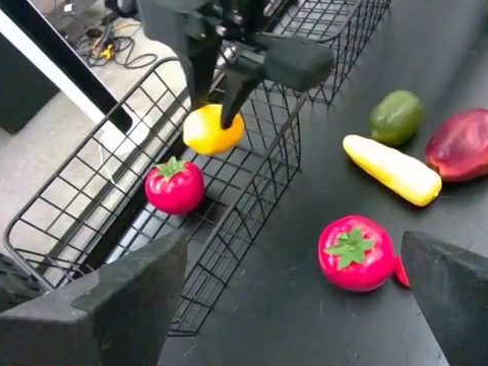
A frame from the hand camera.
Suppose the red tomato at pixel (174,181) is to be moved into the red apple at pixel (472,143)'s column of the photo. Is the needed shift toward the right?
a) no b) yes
b) yes
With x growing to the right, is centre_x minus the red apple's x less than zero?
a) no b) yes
b) yes
